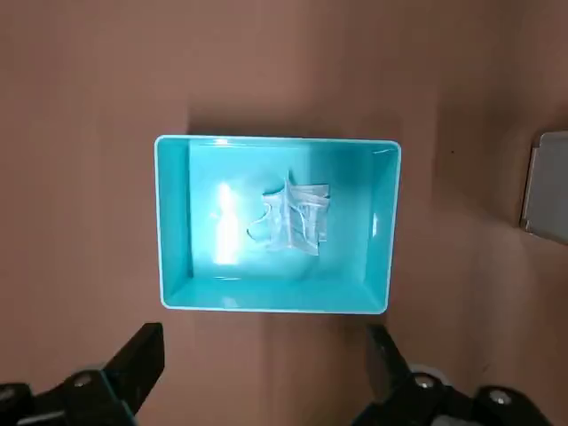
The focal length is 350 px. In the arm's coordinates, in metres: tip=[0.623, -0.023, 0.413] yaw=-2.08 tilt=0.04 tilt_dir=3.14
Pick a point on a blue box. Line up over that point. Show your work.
Blue box: pixel (214, 179)
Spot straight below the gripper: (280, 211)
Gap right in the picture ≈ -0.105 m
Gap up in the picture ≈ 0.049 m
Picture right, in the arm's axes = (cos(yaw), sin(yaw)) = (cos(-2.08), sin(-2.08)) = (-0.487, -0.873)
Picture up, in the arm's axes = (-sin(yaw), cos(yaw)) = (0.873, -0.487)
Move = gap right × picture right + gap up × picture up = -0.105 × (-0.487, -0.873) + 0.049 × (0.873, -0.487) = (0.094, 0.068) m
New position = tip + move = (0.623, -0.023) + (0.094, 0.068) = (0.717, 0.045) m
Length of the move = √(0.094² + 0.068²) = 0.116 m
Lined up to begin with (within 0.02 m)? 0.116 ≥ 0.02, so no
